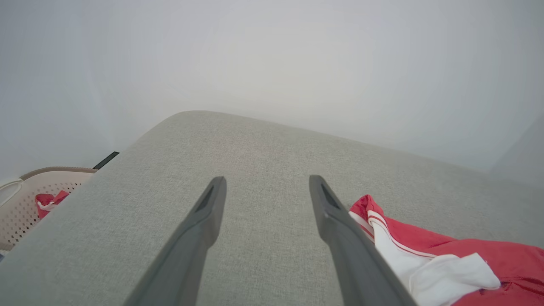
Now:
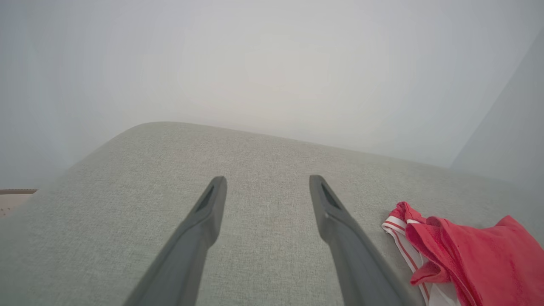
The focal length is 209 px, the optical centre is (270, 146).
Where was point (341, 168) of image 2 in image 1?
[376, 170]
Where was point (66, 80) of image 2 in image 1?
[111, 67]
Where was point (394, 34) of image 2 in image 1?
[445, 23]
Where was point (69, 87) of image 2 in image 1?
[114, 73]
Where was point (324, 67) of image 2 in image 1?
[364, 58]
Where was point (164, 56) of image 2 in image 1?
[202, 45]
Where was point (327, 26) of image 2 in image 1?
[370, 14]
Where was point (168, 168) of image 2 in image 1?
[209, 160]
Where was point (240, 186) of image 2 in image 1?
[276, 183]
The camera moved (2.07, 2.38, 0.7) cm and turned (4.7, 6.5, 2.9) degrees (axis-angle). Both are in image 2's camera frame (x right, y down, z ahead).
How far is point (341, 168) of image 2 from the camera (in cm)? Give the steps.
Same point in image 1: (376, 170)
Lens distortion: small
With the camera's turn undone = (376, 170) rotated by (-4.7, -6.5, -2.9) degrees = (350, 181)
Disparity in y = 181 - 168 = 13 px
Pixels from centre = 181 - 146 = 35 px
Depth = (focal length × move down - pixels from centre × move ahead) / disparity = (209 × 2.38 - 35 × 0.7) / 13 = (497.42 - 24.5) / 13 = 472.92 / 13 = 36.4 cm
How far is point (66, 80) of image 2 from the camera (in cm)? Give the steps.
Same point in image 1: (111, 67)
Lens distortion: too large to triangulate
Estimated depth ≈ 58.3 cm
